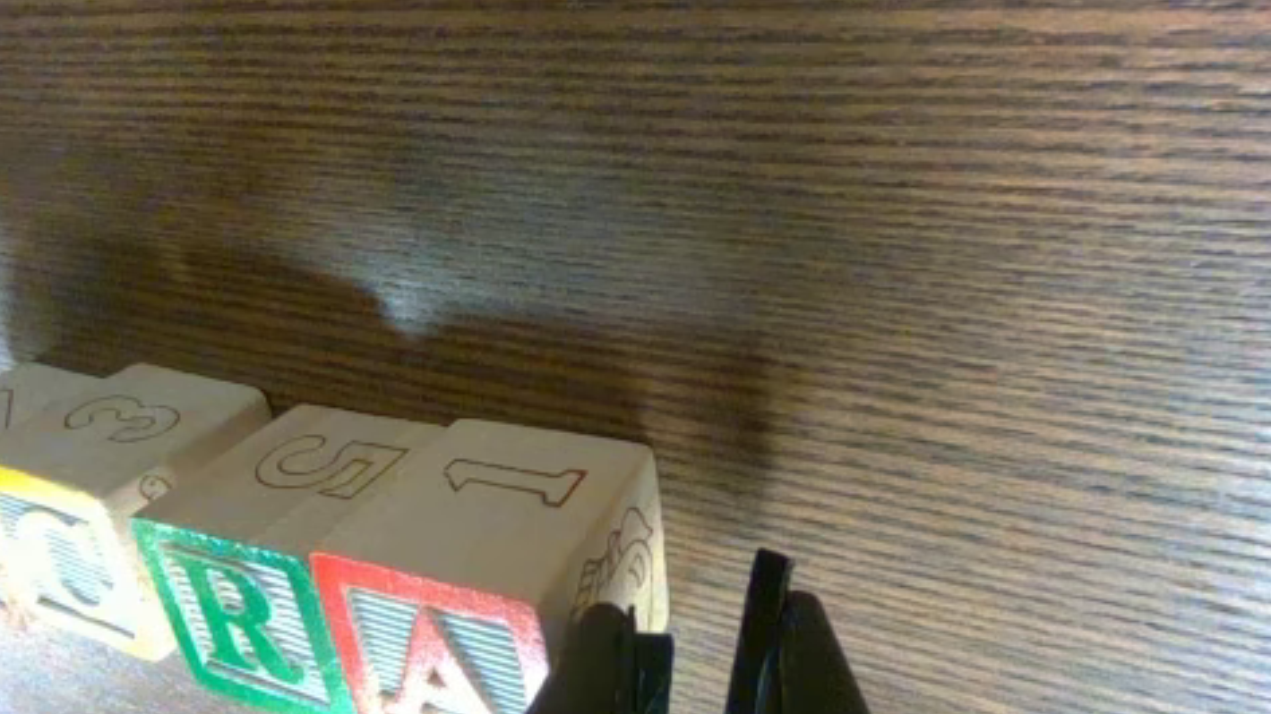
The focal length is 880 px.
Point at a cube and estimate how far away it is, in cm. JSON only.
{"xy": [511, 535], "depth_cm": 9.5}
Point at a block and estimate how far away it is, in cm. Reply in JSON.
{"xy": [106, 452], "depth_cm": 12.1}
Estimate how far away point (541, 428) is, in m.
0.118
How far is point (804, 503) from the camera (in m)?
0.106
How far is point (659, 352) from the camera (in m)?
0.105
